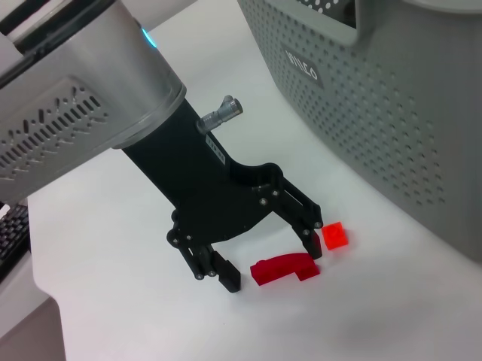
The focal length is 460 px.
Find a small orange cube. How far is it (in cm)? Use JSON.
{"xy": [335, 236], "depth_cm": 33.3}
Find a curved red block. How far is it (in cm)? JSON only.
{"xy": [285, 268], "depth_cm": 32.7}
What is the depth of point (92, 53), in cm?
17.8
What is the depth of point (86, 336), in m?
0.378
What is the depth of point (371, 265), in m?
0.315
